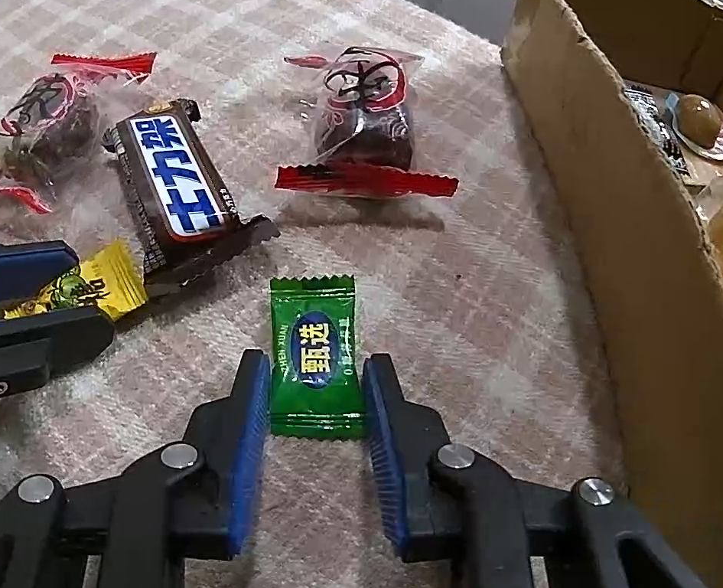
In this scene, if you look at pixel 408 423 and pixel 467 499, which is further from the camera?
pixel 408 423

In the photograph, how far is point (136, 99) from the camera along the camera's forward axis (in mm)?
169

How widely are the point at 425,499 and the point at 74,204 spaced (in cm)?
14.7

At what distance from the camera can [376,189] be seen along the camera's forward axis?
14.1 centimetres

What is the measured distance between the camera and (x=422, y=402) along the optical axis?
12.6 centimetres

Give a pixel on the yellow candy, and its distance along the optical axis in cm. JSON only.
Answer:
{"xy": [86, 289], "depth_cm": 12.3}

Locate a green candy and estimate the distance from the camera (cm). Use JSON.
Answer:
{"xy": [317, 357], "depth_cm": 12.5}

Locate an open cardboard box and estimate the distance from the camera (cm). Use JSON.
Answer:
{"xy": [613, 191], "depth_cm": 11.9}

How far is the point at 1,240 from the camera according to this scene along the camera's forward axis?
13.2 centimetres

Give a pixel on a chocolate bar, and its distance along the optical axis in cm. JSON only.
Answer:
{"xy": [174, 177], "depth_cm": 12.9}

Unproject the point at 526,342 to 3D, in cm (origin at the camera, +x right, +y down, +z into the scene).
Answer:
(5.0, 1.5, 13.7)

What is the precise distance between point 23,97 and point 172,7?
11.0 centimetres

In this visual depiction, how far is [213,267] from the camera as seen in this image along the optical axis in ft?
0.452

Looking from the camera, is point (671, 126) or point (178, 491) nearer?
point (178, 491)

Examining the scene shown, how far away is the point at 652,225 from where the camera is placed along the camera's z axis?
10.1 centimetres

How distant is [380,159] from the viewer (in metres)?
0.136

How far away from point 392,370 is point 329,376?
0.061 feet

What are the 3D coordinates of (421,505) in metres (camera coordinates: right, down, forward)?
(0.011, 0.036, 0.075)

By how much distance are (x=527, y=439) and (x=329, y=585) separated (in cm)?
6.5

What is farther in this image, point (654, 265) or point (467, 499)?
point (654, 265)

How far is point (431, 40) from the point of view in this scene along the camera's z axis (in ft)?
0.662
